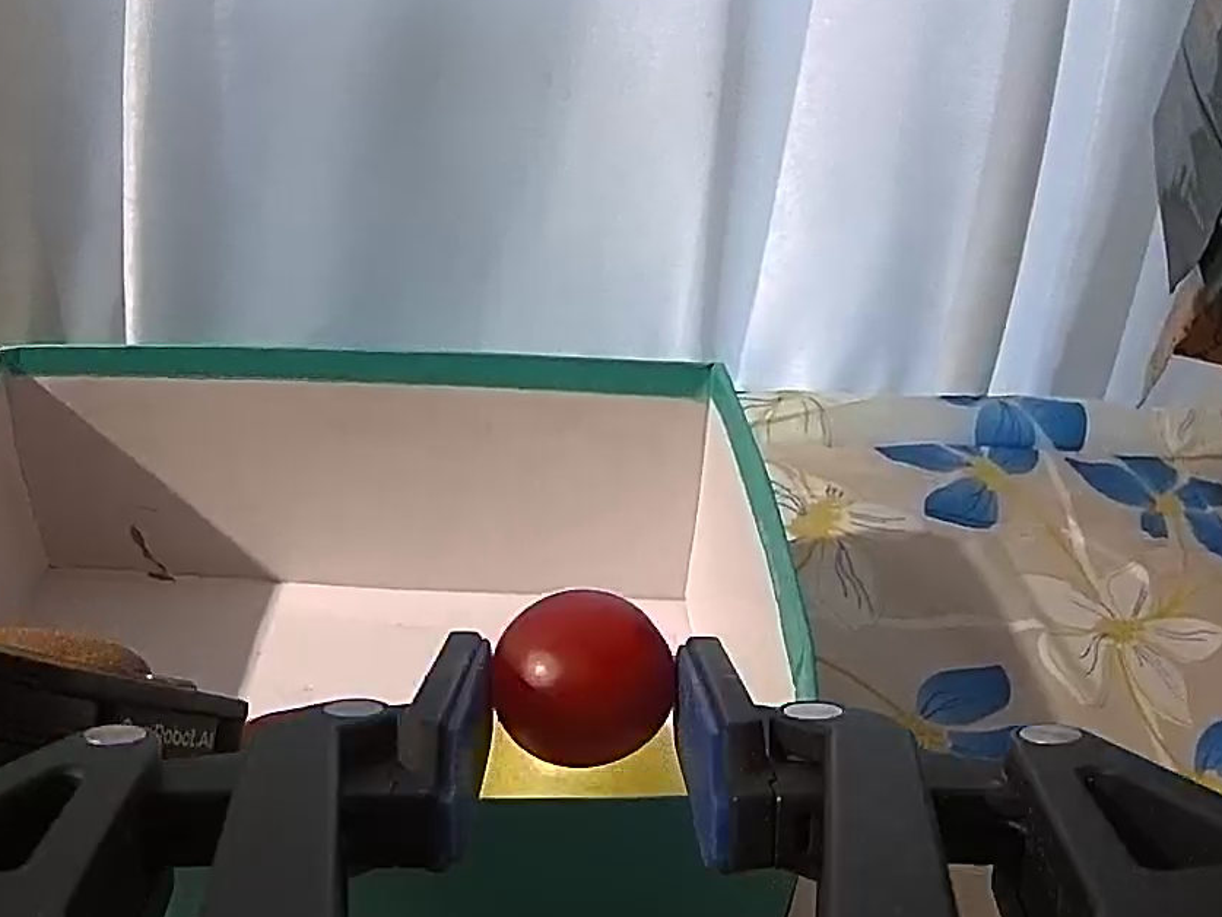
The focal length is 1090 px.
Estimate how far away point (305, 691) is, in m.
0.381
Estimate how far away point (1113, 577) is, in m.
0.456
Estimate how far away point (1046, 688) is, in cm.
39.2
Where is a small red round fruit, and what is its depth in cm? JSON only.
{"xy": [584, 679], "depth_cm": 13.1}
